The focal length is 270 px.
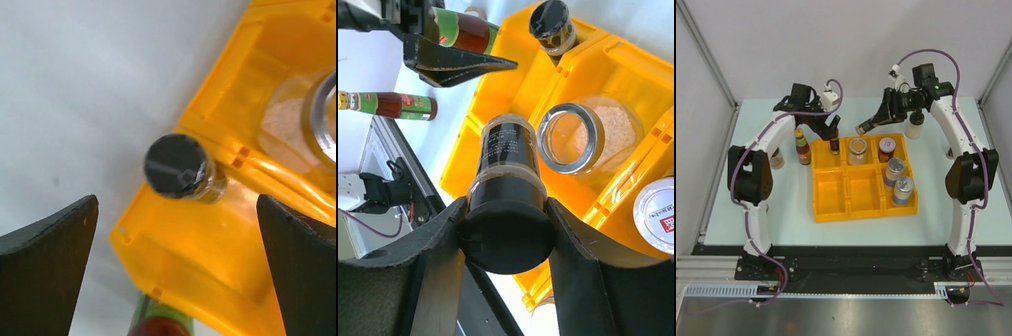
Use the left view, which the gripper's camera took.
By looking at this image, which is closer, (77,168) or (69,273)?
(69,273)

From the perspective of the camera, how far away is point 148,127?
0.27 meters

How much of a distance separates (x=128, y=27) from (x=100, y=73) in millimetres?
53

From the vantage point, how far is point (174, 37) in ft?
0.89

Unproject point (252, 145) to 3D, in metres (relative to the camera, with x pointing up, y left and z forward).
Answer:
(0.022, -0.085, 0.269)

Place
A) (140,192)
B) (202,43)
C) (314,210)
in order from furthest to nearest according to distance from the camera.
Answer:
(202,43) → (140,192) → (314,210)

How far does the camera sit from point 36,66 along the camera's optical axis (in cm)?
27.5

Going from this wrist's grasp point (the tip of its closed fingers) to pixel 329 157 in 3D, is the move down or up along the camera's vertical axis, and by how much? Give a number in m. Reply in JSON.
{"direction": "up", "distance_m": 0.025}

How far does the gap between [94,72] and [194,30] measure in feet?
0.35

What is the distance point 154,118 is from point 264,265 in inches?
7.30

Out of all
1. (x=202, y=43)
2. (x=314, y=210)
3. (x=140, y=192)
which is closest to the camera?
(x=314, y=210)

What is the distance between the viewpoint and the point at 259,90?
0.27 meters

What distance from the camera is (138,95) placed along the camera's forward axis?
273 millimetres

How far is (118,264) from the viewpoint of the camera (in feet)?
0.92

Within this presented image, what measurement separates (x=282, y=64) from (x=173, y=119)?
0.390 ft

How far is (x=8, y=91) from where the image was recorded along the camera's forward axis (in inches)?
10.90

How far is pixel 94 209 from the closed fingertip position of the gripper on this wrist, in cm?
4.4

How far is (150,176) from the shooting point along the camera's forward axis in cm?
17.2

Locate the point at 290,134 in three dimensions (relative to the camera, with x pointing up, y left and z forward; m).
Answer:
(0.032, -0.119, 0.258)

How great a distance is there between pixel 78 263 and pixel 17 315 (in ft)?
0.14

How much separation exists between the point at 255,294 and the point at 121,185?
0.578ft

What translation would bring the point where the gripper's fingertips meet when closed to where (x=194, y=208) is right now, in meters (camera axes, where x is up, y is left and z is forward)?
(-0.021, -0.022, 0.122)

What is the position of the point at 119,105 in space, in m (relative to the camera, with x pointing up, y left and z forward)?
(0.062, 0.048, 0.274)

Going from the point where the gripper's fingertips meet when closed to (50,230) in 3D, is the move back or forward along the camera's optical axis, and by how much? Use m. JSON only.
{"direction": "back", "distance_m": 0.051}

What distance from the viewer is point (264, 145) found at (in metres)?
0.26

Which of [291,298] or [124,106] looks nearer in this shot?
[291,298]

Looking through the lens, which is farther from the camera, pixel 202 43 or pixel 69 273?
pixel 202 43
